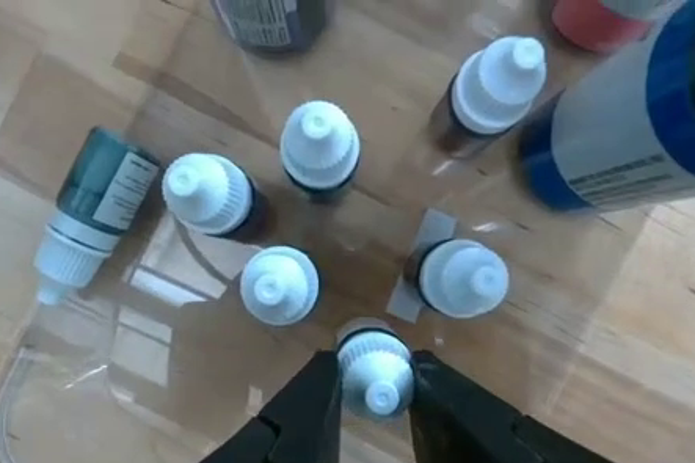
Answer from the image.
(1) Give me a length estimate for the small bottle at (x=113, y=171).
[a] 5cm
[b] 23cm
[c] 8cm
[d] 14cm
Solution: a
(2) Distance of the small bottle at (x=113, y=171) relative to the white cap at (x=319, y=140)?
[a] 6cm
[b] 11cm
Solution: a
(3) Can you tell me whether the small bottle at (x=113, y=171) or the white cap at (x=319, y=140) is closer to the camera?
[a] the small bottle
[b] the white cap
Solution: b
